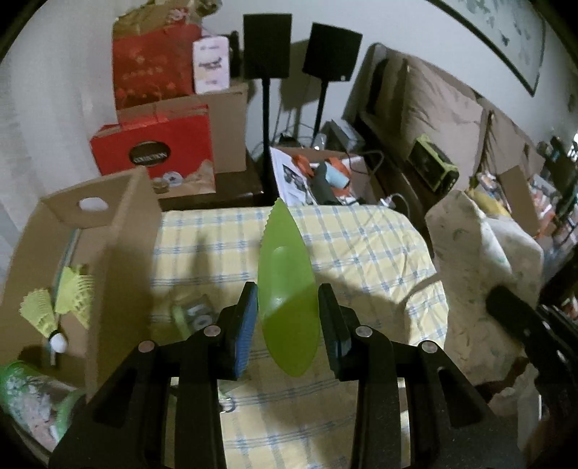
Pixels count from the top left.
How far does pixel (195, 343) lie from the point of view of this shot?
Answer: approximately 6.9 cm
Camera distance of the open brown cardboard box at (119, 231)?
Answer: approximately 16.6 cm
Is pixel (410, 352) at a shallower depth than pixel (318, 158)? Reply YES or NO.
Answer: YES
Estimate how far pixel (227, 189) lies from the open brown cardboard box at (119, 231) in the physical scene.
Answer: approximately 47.7 cm
